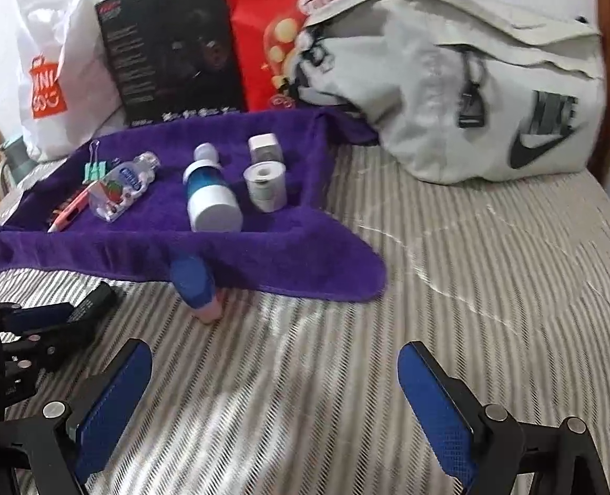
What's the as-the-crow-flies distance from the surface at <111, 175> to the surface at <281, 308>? 21.1 centimeters.
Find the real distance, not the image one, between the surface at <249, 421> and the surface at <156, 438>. 5.1 centimeters.
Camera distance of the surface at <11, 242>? 22.3 centimeters.
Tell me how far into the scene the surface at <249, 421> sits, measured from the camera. 14.1 centimeters.
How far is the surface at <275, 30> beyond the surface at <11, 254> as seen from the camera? 7.5 centimeters.
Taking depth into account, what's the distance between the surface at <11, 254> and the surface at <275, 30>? 38.1 centimeters.
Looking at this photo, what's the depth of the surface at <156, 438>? 13.2 centimeters.
